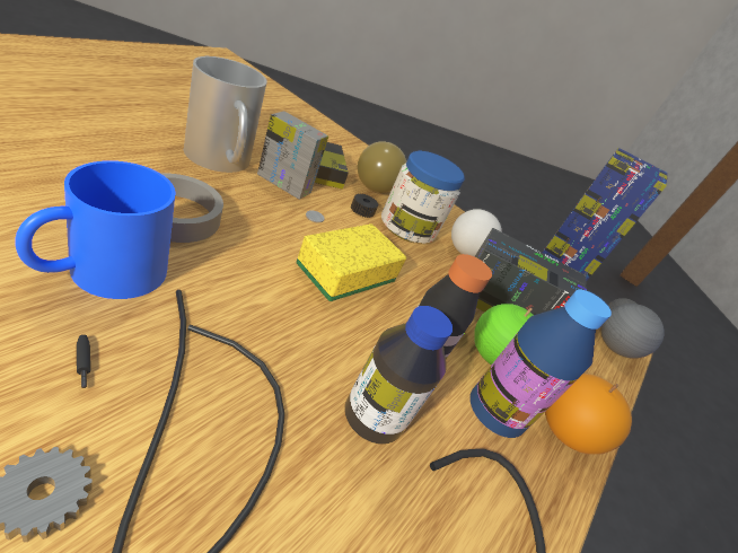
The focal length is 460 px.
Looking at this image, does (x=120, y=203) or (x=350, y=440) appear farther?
(x=120, y=203)

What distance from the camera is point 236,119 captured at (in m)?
0.549

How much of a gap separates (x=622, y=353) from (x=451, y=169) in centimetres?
30.6

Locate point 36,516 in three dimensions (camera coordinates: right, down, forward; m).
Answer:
(-0.180, 0.130, 0.244)

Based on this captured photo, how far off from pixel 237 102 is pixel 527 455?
1.578 ft

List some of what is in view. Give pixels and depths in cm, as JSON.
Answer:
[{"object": "mug", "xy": [222, 113], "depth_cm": 53.9}, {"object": "gear", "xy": [47, 510], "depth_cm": 24.8}]

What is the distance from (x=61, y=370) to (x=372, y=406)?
224mm

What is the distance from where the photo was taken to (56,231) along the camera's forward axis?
413 mm

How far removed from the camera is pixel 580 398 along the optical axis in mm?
405

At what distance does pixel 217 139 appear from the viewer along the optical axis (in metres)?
0.559

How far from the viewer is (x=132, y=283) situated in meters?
0.377

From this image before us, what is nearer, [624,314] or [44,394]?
[44,394]

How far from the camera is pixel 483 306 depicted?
550 mm

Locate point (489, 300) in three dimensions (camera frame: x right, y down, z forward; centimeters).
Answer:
(14.1, 2.8, 54.4)

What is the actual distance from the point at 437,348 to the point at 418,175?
30.5 centimetres

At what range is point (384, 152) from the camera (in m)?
0.646

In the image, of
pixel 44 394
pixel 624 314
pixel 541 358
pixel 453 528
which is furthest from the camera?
pixel 624 314

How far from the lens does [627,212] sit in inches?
21.64
